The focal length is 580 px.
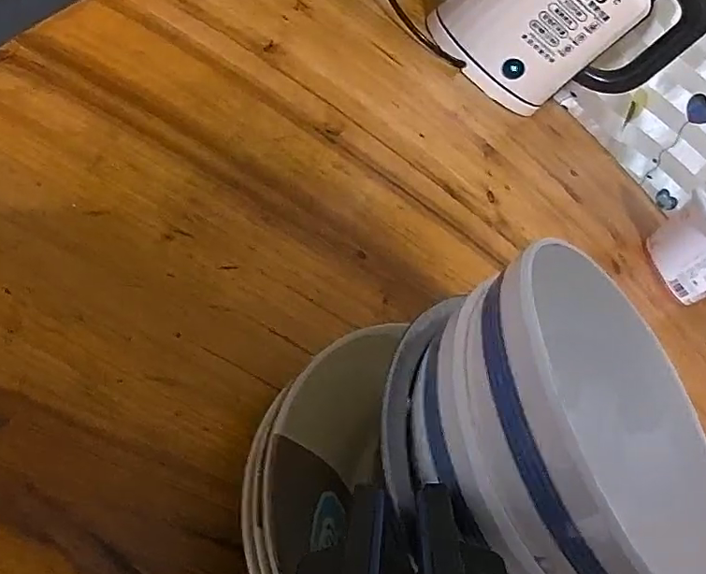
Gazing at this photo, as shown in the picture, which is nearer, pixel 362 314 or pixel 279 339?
pixel 279 339

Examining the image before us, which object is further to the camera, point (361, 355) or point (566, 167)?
point (566, 167)

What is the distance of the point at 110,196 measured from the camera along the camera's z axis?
0.20 m

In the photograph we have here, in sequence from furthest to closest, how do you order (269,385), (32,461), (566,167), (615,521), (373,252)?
1. (566,167)
2. (373,252)
3. (269,385)
4. (32,461)
5. (615,521)

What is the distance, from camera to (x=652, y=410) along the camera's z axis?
169 millimetres

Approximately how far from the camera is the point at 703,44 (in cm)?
60.6

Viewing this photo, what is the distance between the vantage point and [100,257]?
0.18m

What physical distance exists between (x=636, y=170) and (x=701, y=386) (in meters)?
0.40

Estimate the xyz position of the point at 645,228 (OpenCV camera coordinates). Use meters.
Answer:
(0.340, -0.076, 0.611)

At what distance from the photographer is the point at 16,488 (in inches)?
5.12

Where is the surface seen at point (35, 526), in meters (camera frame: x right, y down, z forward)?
(-0.087, 0.061, 0.127)

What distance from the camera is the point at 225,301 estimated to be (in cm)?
20.7

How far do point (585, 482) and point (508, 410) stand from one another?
0.071 feet

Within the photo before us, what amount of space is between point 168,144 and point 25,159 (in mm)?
64

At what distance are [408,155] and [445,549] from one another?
28.2 centimetres

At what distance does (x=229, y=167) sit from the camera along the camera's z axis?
24.7cm

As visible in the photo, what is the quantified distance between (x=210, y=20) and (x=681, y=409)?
0.31 metres

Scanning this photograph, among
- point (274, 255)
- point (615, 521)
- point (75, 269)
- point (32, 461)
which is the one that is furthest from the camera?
point (274, 255)

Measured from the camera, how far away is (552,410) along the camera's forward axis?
0.340ft

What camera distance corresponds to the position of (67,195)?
0.623 ft

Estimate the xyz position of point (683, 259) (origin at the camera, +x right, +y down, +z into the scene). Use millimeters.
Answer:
(337, -36, 521)

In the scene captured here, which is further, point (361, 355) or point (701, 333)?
point (701, 333)

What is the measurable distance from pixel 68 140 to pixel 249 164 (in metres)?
0.08
